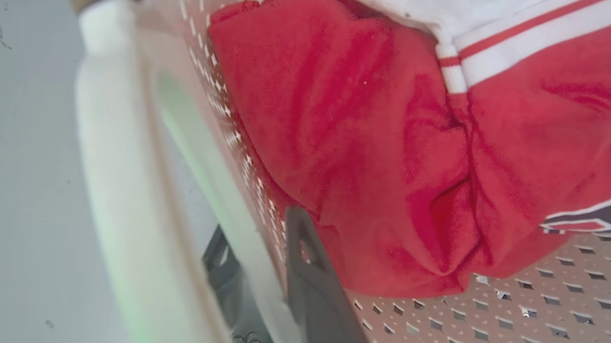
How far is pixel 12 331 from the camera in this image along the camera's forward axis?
466 millimetres

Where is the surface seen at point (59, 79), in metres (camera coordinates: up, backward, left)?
(0.122, -0.446, 0.321)

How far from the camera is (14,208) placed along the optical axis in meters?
0.453

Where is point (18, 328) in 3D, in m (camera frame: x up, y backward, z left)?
(-0.230, -0.467, 0.418)

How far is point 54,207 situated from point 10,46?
216 millimetres

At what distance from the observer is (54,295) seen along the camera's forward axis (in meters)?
0.473

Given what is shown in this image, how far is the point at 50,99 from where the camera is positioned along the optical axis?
1.467ft

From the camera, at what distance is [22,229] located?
458mm

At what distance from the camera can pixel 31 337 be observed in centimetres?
46.9

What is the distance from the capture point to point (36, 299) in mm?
469

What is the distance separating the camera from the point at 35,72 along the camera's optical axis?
1.444 ft

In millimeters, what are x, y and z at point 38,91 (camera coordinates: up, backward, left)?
(107, -443, 349)

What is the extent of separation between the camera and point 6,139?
1.452 ft
